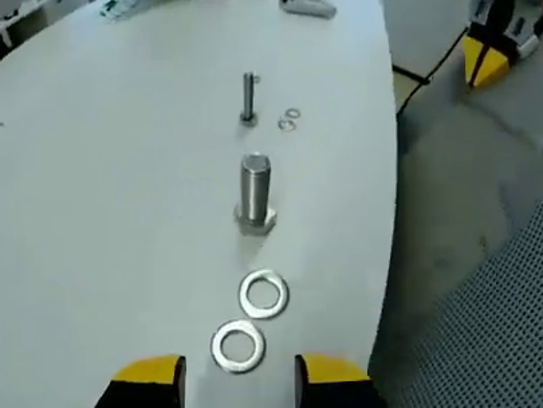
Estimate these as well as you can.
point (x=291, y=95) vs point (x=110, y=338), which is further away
Point (x=291, y=95).

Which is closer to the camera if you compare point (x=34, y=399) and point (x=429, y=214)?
Point (x=34, y=399).

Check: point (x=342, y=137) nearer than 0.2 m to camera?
Nope.

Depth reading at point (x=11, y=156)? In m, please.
~0.261 m.

